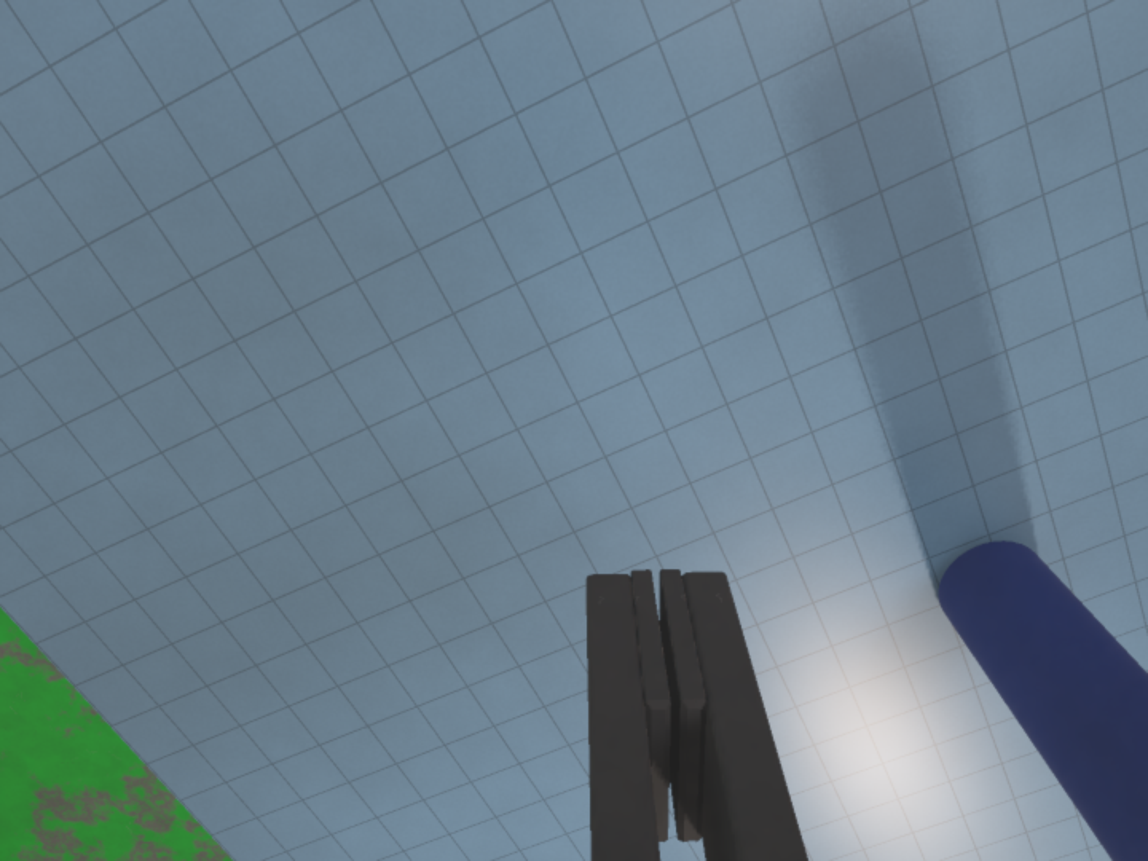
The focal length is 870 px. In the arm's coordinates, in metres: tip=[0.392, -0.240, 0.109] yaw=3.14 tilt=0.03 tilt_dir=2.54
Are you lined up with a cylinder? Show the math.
Cylinder: at (1059, 684)
Spot straight below the gripper: (602, 328)
Gap right in the picture: about 0.081 m
Gap up in the picture: about -0.058 m
Picture right, in the arm's axes = (cos(yaw), sin(yaw)) = (cos(3.14), sin(3.14)) = (-1.000, 0.002)
Picture up, in the arm's axes = (-sin(yaw), cos(yaw)) = (-0.002, -1.000)
Move = gap right * picture right + gap up * picture up = 0.081 * (-1.000, 0.002) + (-0.058) * (-0.002, -1.000) = (-0.081, 0.058) m
Target = tip + move = (0.392, -0.240) + (-0.081, 0.058) = (0.311, -0.182) m
Distance to move = sqrt((-0.081)^2 + 0.058^2) = 0.100 m
Lined up (within 0.02 m)? 0.100 >= 0.02, so no
